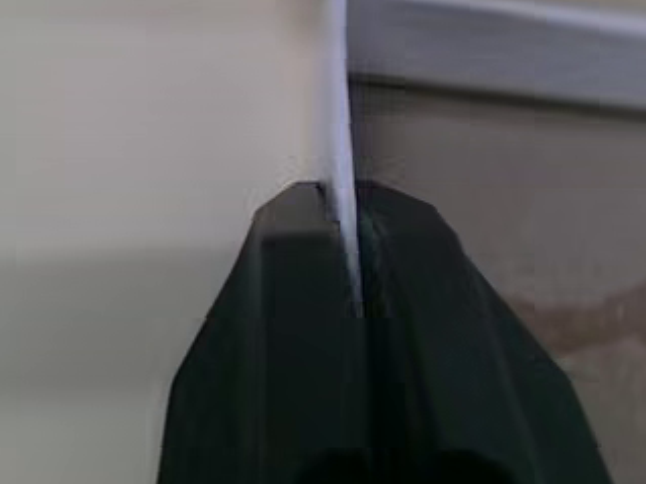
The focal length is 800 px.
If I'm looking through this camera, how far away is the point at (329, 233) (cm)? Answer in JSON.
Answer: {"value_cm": 7.5}
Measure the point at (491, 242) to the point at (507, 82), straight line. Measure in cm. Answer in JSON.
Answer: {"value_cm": 2.2}
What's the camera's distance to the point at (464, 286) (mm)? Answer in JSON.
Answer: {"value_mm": 71}
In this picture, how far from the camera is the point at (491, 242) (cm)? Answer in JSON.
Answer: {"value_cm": 10.6}
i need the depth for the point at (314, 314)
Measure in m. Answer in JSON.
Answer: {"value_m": 0.067}
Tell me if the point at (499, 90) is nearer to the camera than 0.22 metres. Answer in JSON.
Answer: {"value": true}
